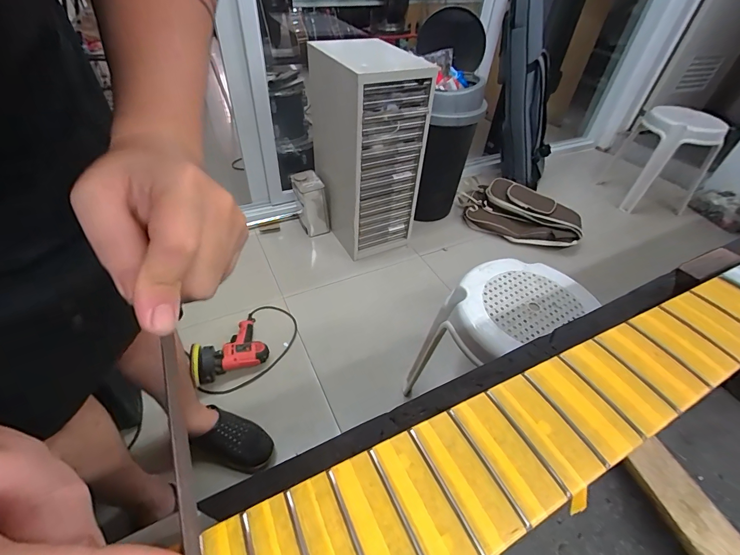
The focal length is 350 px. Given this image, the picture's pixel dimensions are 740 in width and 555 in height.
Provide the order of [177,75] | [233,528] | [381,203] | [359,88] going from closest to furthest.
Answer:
[233,528], [177,75], [359,88], [381,203]

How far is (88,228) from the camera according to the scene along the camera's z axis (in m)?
0.189

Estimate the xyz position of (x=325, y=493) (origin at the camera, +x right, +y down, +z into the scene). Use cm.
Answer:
(-1.7, 8.2, 13.2)

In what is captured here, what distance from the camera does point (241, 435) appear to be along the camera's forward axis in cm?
88.7

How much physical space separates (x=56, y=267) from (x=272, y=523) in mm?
446

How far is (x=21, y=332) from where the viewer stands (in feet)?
1.260

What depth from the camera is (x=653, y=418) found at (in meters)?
0.156

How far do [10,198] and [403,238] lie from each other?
128.9 centimetres

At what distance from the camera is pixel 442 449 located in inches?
5.69

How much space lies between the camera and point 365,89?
105.3 cm

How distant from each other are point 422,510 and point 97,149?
19.87 inches

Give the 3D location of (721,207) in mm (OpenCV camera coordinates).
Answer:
(1670, -332, 1654)

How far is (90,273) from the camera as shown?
43.9 cm

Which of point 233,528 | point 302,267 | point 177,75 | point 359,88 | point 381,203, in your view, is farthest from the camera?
point 302,267

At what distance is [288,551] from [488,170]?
235.3 centimetres

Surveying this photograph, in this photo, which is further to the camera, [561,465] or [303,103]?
[303,103]

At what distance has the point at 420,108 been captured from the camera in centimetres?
115.5

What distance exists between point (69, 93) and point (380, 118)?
87.9 cm

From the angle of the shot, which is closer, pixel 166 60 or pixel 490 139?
pixel 166 60

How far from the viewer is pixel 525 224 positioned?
1.634 metres

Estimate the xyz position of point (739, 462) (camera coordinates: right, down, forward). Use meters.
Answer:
(0.223, 0.112, 0.211)

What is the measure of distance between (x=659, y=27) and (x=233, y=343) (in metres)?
2.821

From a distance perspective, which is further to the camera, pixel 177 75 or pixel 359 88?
pixel 359 88
